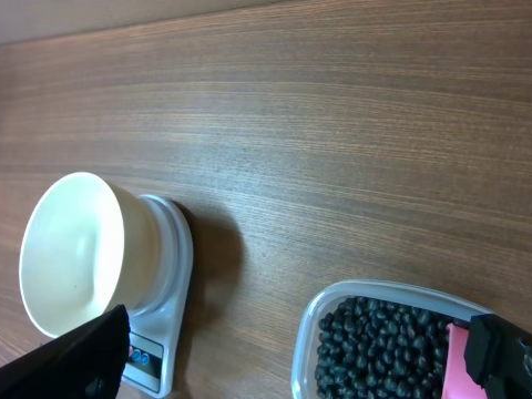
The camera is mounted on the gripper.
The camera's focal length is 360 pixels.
To measure how far the pink scoop located at (456,370) is from the gripper, holding the tape's zero end at the gripper, which way would the tape run as seen from the camera, right or left? Format: JSON -> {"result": "right"}
If you cut the photo in half but wanted to keep the part of the scale located at (157,314), which half would you throw away, right or left? Format: JSON -> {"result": "right"}
